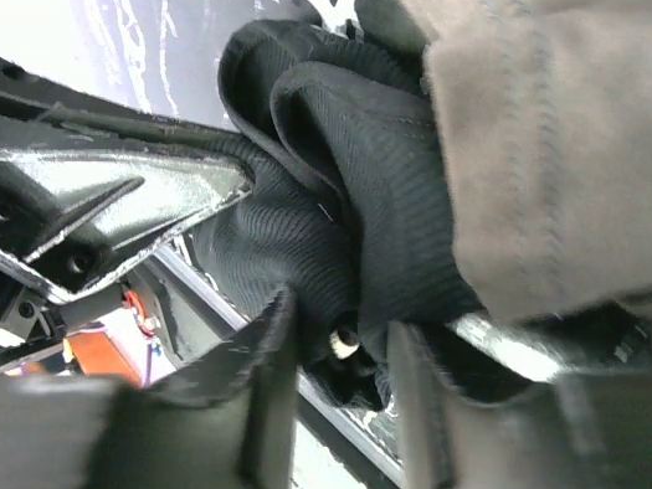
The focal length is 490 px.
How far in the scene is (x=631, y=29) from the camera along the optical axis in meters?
0.068

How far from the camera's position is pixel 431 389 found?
0.074 meters

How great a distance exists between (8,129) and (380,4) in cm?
10.8

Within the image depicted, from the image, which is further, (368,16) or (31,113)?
(31,113)

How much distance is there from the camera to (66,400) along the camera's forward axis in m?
0.035

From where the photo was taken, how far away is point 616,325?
0.100 m

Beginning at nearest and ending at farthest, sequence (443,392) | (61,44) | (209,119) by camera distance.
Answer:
(443,392) < (209,119) < (61,44)

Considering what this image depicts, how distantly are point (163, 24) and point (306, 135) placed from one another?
0.123m

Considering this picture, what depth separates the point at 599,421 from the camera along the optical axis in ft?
0.104

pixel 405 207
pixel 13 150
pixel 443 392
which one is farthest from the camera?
pixel 13 150

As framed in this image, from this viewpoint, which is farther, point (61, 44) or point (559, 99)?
point (61, 44)

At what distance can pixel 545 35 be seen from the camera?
0.074 m

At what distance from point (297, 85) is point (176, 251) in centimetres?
23.5

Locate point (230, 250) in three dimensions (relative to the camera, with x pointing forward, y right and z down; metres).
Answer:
(0.158, -0.031, 0.002)

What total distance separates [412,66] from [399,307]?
0.190ft

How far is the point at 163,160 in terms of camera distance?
14.6cm

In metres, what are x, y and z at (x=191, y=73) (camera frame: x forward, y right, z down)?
(0.211, -0.058, -0.074)

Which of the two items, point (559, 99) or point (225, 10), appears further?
point (225, 10)

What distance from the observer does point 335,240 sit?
0.137 metres

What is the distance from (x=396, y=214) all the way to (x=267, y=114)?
0.064 metres

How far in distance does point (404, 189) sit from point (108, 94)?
0.275m

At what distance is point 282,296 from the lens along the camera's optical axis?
0.421 ft

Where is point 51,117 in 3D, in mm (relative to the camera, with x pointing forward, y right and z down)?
(152, -85, -39)
